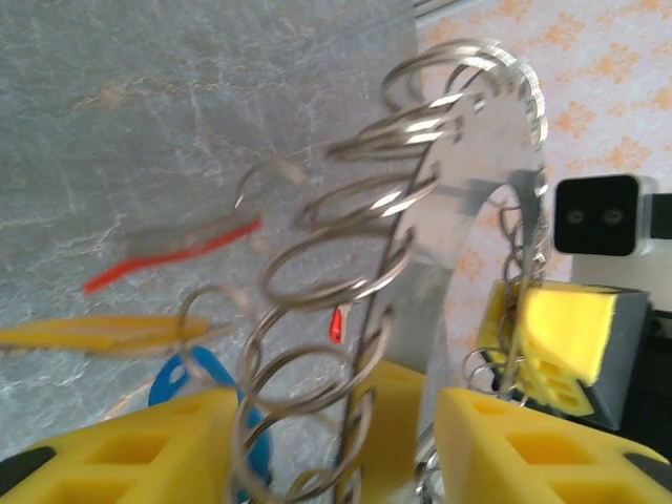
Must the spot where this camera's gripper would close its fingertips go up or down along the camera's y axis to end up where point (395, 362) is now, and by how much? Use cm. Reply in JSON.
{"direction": "up", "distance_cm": 1.9}

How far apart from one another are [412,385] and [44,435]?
212 mm

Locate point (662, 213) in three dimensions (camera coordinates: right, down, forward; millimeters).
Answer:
(159, -19, 196)

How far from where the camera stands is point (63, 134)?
216 millimetres

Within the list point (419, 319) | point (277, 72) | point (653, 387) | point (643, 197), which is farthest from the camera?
point (277, 72)

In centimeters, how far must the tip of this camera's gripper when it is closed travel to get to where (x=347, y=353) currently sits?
34.0

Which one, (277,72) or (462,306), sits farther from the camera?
(462,306)

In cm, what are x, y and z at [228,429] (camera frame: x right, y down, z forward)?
(-2.2, 3.7, 8.7)

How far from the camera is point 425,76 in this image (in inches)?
29.53

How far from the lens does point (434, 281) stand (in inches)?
2.53

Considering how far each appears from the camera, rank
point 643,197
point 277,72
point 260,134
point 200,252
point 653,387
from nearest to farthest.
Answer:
point 653,387
point 643,197
point 200,252
point 260,134
point 277,72

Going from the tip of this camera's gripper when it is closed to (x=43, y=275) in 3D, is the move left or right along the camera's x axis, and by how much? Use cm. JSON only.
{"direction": "left", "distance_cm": 14.3}

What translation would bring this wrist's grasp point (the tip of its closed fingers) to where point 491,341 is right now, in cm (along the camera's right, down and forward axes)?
(6.5, 0.2, 7.5)

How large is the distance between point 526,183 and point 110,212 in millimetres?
215

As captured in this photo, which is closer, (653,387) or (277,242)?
(653,387)

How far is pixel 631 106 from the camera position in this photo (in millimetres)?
605

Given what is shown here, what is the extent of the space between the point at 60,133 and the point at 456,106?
0.729 feet

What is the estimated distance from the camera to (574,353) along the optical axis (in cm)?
14.8

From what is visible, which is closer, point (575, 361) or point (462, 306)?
point (575, 361)

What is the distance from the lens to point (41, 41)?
21.1 cm

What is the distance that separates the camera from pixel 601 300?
152mm

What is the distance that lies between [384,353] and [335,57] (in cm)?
47.3

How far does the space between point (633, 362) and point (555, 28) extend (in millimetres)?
673

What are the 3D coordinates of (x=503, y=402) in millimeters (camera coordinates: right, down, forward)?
(34, 30, 81)

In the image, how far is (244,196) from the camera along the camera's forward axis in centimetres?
32.4

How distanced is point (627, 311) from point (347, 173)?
33.8 cm

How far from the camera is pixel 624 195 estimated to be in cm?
20.2
